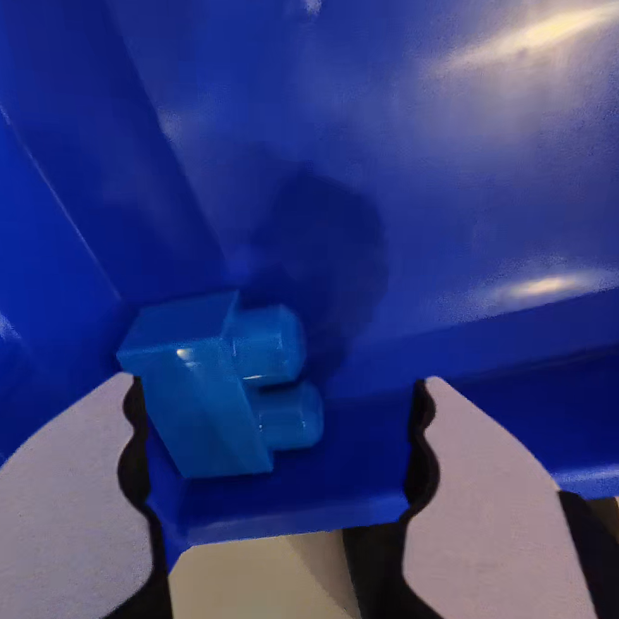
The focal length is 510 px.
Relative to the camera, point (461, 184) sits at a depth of 16 cm.
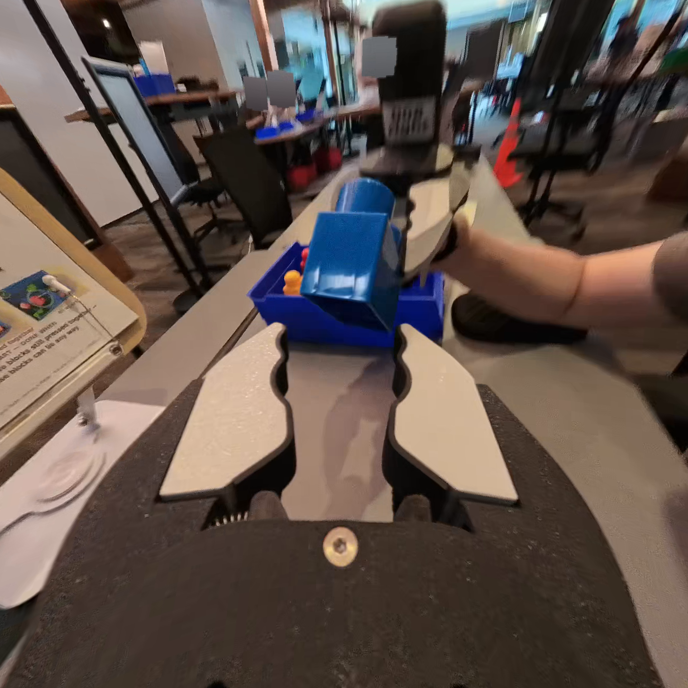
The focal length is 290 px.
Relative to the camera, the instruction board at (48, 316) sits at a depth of 29 cm.
